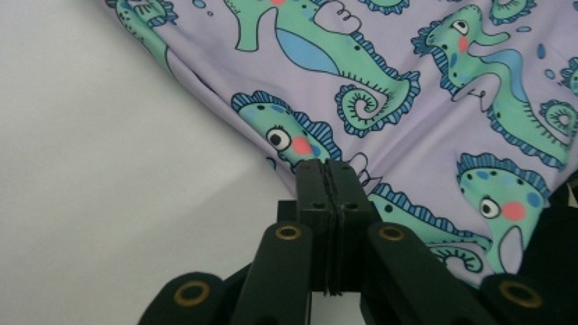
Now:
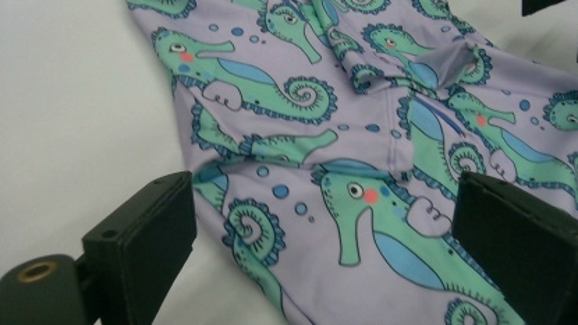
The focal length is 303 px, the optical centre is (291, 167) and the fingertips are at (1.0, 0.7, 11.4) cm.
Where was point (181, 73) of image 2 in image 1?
out of view
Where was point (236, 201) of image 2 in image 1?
out of view
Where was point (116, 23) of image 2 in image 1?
out of view
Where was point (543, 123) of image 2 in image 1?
out of view
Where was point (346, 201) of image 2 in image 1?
[250, 1]
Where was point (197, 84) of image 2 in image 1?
out of view
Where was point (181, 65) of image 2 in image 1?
out of view
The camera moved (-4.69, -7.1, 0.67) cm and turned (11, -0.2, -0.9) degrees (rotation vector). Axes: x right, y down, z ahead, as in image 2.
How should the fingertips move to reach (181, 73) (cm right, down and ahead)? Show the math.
In image 1: out of view, so can't triangulate
Estimated depth ~ 16.9 cm
Right of the camera = (x - centre x) * depth / focal length = (181 - 291) * 16.9 / 303 = -6.1 cm
Down from the camera = (y - centre y) * depth / focal length = (73 - 167) * 16.9 / 303 = -5.2 cm
Offset = (right, down, depth) - fingertips = (-6.1, -5.2, 16.9) - (1.0, 0.7, 11.4) = (-7.1, -5.9, 5.5) cm
Would the fingertips close on that exact spot? no
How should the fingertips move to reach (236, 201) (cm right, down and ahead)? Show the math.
In image 1: out of view, so can't triangulate
Estimated depth ~ 14.1 cm
Right of the camera = (x - centre x) * depth / focal length = (236 - 291) * 14.1 / 303 = -2.6 cm
Down from the camera = (y - centre y) * depth / focal length = (201 - 167) * 14.1 / 303 = 1.6 cm
Offset = (right, down, depth) - fingertips = (-2.6, 1.6, 14.1) - (1.0, 0.7, 11.4) = (-3.6, 0.9, 2.7) cm
Would the fingertips close on that exact spot? no
